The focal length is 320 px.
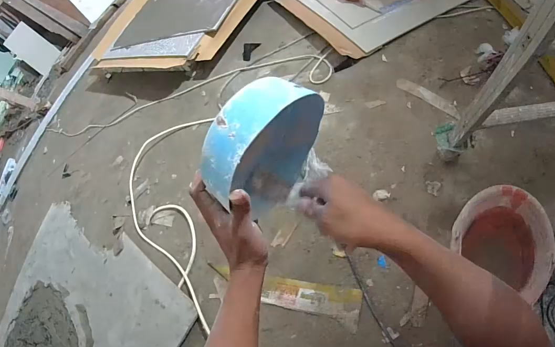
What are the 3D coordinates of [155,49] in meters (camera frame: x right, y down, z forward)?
(-0.549, -0.587, 1.344)

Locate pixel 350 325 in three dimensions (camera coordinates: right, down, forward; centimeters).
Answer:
(17.7, 34.8, 67.9)

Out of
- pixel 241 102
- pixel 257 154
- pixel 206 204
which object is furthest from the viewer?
pixel 257 154

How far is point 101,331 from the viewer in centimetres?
87.5

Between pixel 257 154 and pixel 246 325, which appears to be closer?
pixel 246 325

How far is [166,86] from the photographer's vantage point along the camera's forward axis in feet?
4.390

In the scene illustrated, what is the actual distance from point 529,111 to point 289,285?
2.285ft

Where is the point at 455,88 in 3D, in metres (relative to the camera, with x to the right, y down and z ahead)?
(0.537, -0.265, 0.847)

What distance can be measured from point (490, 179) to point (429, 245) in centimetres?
60.4

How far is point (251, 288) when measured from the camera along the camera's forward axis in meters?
0.347

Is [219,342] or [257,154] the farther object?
[257,154]

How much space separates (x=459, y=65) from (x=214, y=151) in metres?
0.925

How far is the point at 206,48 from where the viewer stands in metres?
1.207

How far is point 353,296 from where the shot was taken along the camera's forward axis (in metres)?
0.709

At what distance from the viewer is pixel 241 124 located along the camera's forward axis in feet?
0.969

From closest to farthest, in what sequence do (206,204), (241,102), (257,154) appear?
(241,102), (206,204), (257,154)

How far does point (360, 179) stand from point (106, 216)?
947 mm

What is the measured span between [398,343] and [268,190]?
498 millimetres

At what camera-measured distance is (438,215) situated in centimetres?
71.8

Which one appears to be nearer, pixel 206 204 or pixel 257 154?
pixel 206 204

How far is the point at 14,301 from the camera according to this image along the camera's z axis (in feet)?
3.738

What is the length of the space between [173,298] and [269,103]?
748 millimetres

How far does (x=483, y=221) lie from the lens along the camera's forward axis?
599 millimetres
